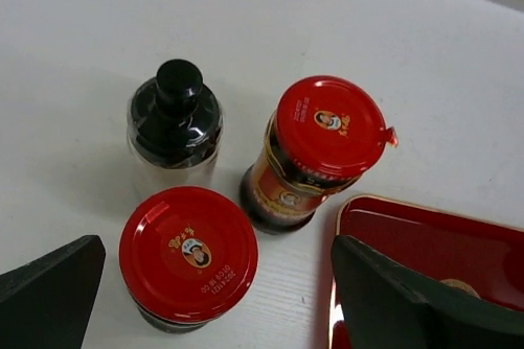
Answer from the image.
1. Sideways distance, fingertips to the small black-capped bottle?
left by 0.025 m
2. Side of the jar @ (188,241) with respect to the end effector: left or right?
left
